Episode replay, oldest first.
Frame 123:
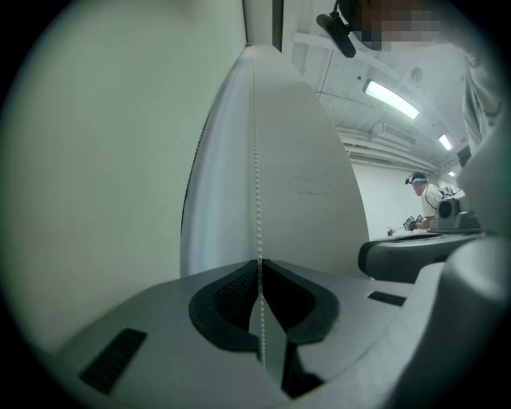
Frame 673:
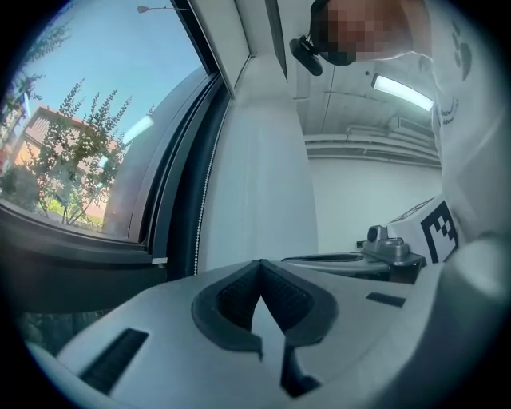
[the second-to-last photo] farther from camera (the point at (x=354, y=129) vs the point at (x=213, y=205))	the point at (x=354, y=129)
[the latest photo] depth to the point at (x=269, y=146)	27 centimetres
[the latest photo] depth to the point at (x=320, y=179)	180 centimetres
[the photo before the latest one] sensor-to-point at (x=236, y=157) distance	16 centimetres
